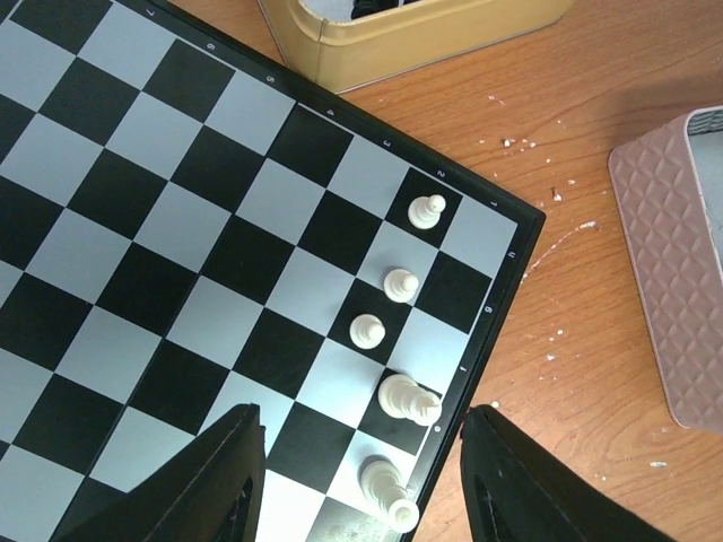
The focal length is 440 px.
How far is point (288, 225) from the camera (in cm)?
20.8
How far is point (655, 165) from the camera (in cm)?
23.2
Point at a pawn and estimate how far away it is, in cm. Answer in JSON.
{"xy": [425, 210], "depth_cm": 21.1}
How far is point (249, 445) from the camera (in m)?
0.091
